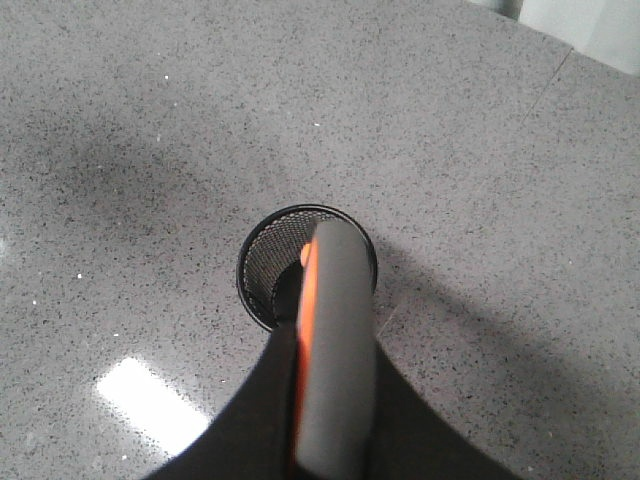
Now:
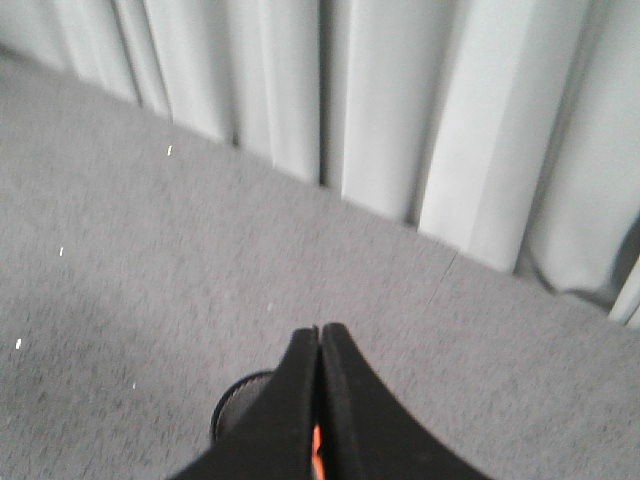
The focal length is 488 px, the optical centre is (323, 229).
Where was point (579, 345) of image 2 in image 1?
out of view
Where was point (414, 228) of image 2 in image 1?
[513, 16]
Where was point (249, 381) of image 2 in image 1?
[285, 211]
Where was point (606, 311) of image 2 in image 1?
out of view
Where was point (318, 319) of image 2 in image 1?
[376, 140]
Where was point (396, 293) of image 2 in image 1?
[481, 106]
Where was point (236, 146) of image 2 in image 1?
out of view
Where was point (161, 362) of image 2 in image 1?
[193, 186]
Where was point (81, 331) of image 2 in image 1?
[103, 149]
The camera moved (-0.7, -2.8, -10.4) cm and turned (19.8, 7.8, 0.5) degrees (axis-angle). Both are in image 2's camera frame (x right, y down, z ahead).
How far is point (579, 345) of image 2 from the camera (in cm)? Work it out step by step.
In image 1: out of view, so can't triangulate
Estimated depth ≈ 53.1 cm
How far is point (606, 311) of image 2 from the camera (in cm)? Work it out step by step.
In image 1: out of view, so can't triangulate
Estimated depth ≈ 58.3 cm
